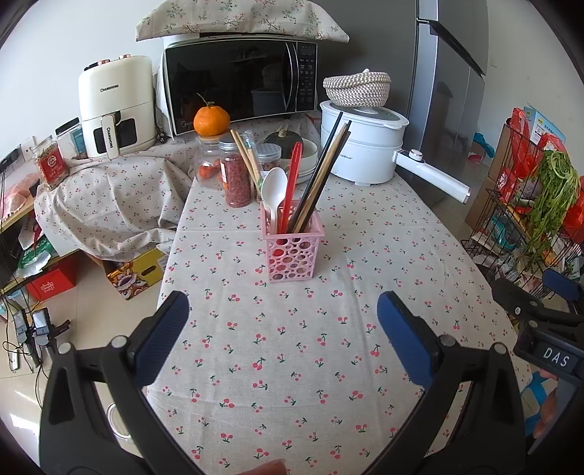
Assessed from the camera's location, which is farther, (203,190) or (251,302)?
(203,190)

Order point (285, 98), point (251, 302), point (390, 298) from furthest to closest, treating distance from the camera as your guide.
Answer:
point (285, 98) > point (251, 302) > point (390, 298)

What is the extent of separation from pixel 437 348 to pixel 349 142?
486mm

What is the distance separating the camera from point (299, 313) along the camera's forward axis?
0.294 metres

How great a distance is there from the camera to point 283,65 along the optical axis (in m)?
0.517

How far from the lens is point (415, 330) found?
0.070 metres

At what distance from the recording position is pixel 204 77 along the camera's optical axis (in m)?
0.443

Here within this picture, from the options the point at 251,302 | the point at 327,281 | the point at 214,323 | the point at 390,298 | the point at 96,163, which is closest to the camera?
the point at 390,298

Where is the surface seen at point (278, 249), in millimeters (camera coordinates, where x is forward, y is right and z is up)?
(286, -5, -24)

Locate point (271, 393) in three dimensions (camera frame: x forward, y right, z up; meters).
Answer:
(0.209, -0.012, -0.188)

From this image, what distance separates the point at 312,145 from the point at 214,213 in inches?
11.65

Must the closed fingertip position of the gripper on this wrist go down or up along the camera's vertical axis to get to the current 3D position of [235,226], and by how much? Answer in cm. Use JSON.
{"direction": "up", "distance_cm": 4.1}

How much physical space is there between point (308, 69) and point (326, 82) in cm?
15.8

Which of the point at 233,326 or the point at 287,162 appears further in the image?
the point at 287,162

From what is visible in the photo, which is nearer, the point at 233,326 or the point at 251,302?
the point at 233,326

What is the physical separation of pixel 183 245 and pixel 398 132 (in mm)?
518

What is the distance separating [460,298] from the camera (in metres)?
0.285

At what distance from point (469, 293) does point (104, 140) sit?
84.6 cm

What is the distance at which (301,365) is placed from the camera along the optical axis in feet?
0.778

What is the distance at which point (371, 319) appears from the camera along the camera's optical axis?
0.280m

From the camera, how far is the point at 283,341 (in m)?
0.263

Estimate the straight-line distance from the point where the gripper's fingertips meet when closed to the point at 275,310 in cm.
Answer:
18.4

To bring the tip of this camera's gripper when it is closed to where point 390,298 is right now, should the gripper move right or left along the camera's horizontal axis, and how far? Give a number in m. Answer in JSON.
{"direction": "right", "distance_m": 0.051}

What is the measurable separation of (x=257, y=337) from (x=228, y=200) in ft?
0.957

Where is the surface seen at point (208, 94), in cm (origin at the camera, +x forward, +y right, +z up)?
(48.0, -18.8, 34.7)

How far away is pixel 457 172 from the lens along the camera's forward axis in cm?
96.1

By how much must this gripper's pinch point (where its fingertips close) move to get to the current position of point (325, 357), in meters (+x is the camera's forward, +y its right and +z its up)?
(0.114, 0.054, -0.124)
